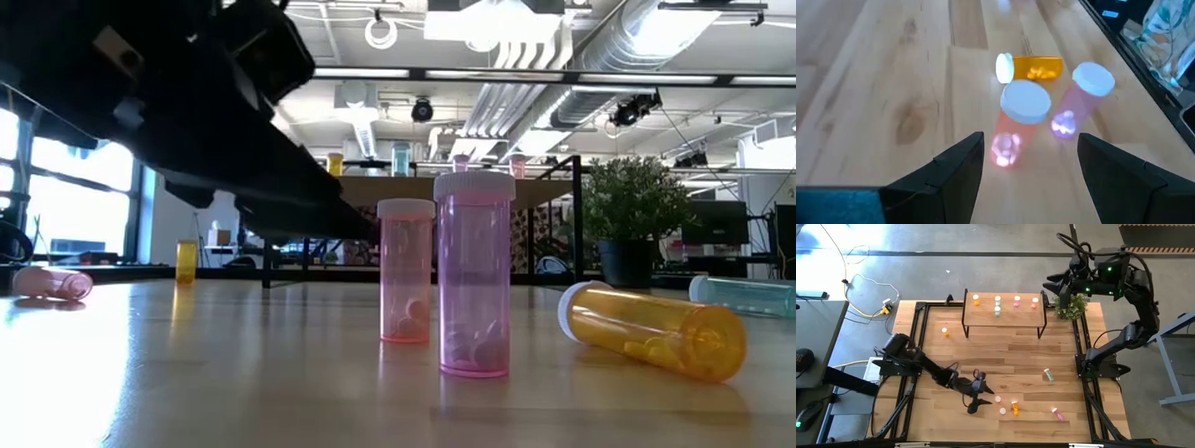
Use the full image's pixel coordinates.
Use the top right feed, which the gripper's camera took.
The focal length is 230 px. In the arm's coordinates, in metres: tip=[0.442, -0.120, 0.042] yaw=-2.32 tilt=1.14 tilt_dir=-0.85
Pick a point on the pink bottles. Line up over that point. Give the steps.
Pink bottles: at (1024, 116)
Going straight down, the gripper lands at: (1011, 192)
Error right in the image ≈ -0.008 m, after correcting for the viewing angle (in raw pixels, the point is right of the landing spot)
Error up in the image ≈ 0.010 m
Image right, in the arm's axes = (cos(yaw), sin(yaw)) = (cos(-2.32), sin(-2.32)) = (-0.681, -0.732)
Image up, in the arm's axes = (-sin(yaw), cos(yaw)) = (0.732, -0.681)
Move = error right × image right + error up × image up = -0.008 × (-0.681, -0.732) + 0.010 × (0.732, -0.681) = (0.013, -0.001) m
Goal = tip + move = (0.442, -0.120) + (0.013, -0.001) = (0.455, -0.121) m
Length of the move = √(0.013² + (-0.001)²) = 0.013 m
Lined up before moving (within 0.02 m)? 0.013 < 0.02, so yes
